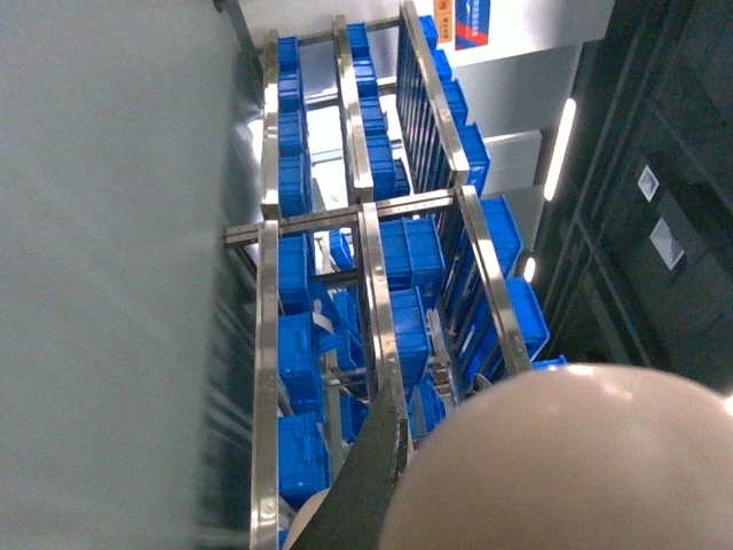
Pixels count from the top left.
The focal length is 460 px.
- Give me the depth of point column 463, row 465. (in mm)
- 75 millimeters.
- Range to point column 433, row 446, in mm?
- 83 millimeters.
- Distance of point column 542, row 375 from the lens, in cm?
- 8.3 centimeters.
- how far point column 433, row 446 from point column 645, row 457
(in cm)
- 3.4 centimeters.
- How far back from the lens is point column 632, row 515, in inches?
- 2.5 inches.
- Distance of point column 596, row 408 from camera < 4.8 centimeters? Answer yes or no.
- No.
